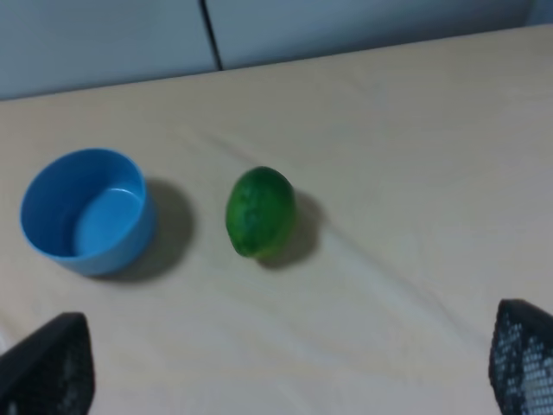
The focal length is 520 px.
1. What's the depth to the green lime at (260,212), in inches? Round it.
17 in
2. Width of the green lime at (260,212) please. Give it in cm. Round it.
6 cm
